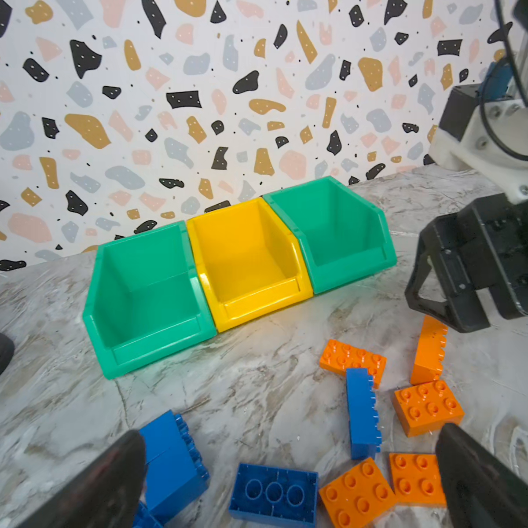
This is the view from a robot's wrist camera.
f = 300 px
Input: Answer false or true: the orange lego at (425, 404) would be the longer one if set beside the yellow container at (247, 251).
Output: False
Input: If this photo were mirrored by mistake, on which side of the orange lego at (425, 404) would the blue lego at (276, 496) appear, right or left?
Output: Right
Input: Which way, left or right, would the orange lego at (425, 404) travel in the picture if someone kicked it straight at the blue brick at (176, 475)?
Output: Left
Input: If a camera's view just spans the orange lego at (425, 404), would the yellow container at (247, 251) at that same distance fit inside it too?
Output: No
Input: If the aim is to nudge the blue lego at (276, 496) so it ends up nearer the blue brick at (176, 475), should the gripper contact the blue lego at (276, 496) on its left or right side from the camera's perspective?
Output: Right
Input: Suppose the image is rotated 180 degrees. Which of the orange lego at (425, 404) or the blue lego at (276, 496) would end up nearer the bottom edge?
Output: The orange lego
